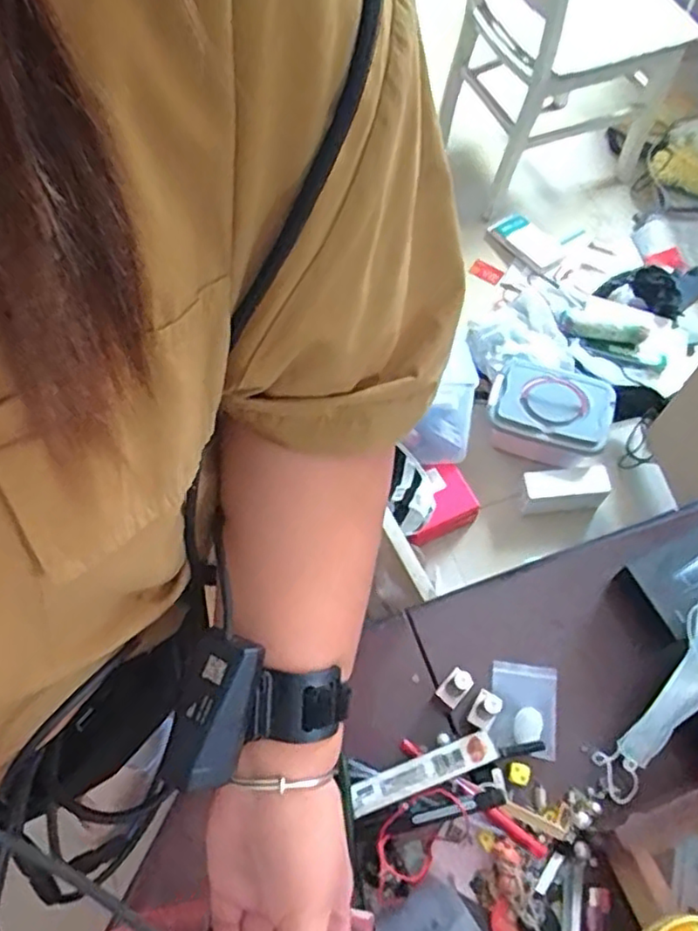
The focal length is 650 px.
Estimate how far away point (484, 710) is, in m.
0.558
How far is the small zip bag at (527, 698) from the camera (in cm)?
60.7
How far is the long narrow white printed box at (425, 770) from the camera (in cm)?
56.5
